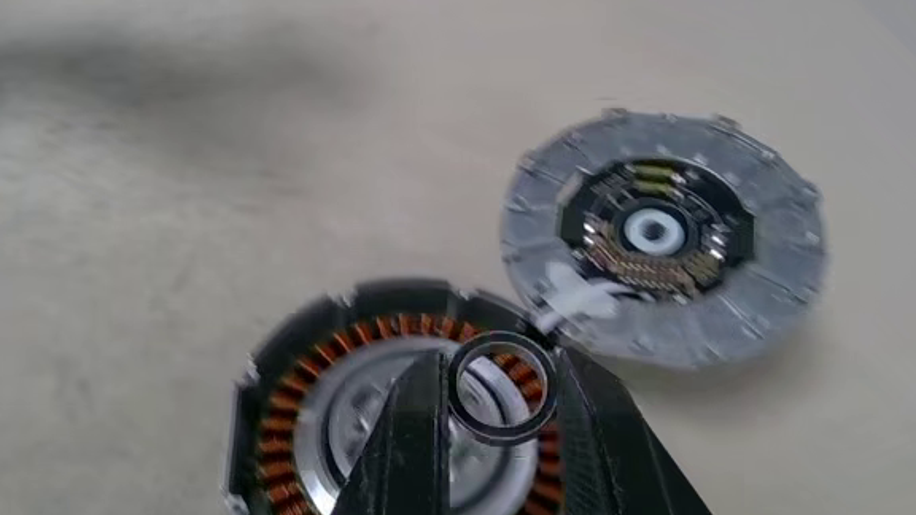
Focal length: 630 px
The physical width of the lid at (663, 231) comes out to 8.6 cm.
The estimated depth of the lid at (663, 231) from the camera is 18.2 cm.
